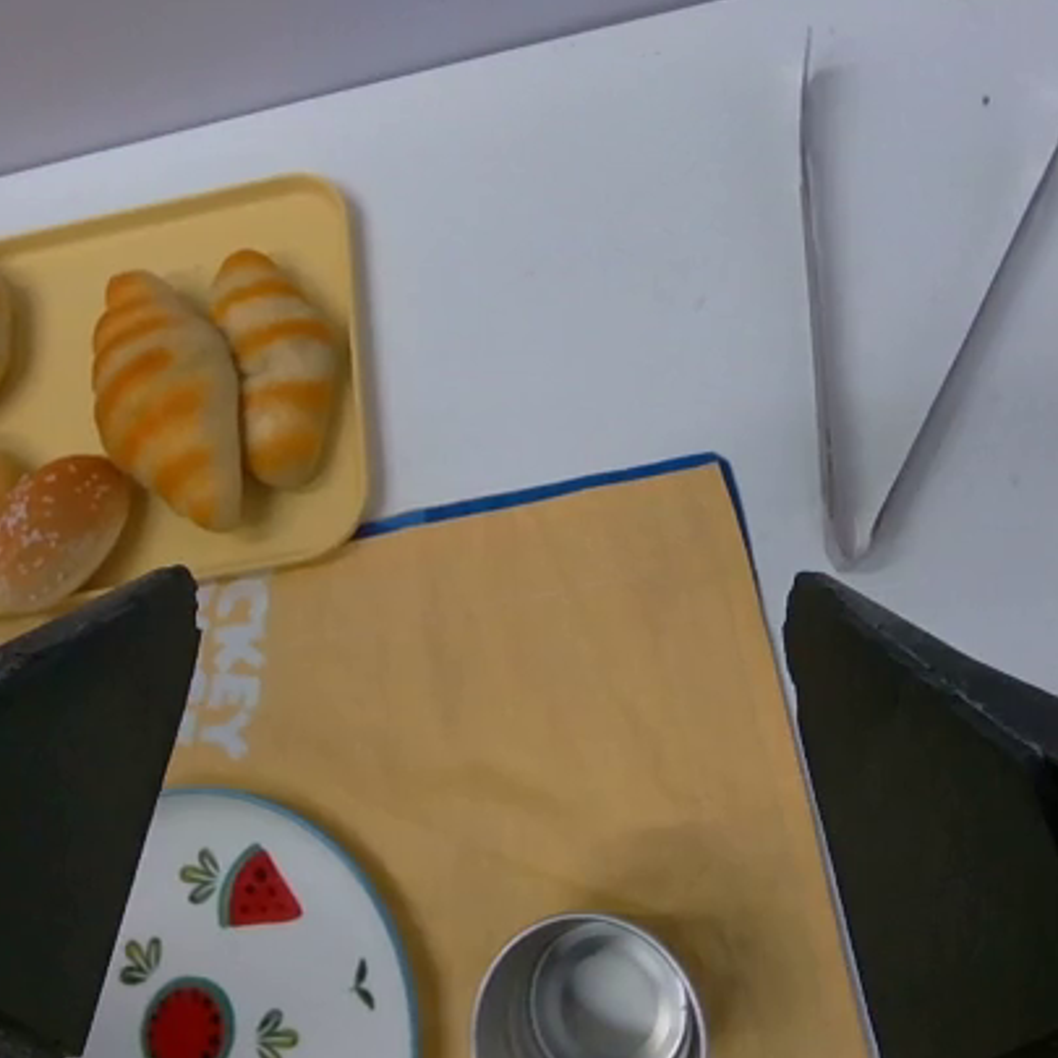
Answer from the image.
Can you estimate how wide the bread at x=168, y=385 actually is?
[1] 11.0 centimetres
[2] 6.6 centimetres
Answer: 2
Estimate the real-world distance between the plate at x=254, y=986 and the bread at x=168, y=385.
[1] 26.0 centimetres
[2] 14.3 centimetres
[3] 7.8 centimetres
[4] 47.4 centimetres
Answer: 1
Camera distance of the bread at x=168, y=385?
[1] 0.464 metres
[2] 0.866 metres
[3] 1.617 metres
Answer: 1
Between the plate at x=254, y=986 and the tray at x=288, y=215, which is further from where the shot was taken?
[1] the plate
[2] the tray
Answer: 2
